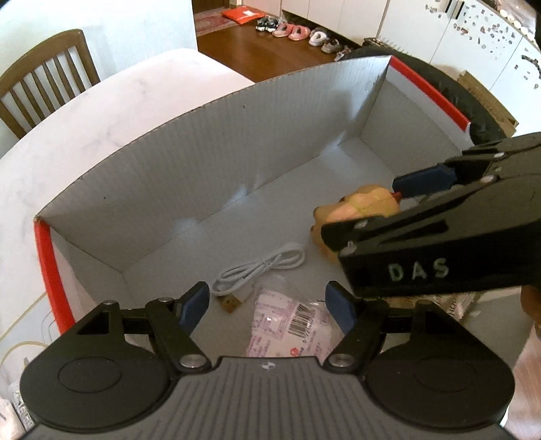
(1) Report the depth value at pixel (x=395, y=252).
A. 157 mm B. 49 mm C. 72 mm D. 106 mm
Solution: C.
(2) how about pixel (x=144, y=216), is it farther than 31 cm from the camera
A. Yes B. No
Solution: B.
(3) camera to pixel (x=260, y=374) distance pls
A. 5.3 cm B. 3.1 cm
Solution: A.
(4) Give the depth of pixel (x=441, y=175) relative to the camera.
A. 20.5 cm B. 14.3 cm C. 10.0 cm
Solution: B.
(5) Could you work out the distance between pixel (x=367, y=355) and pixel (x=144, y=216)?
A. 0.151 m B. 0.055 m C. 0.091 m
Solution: A.
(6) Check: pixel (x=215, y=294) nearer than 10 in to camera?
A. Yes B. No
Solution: A.
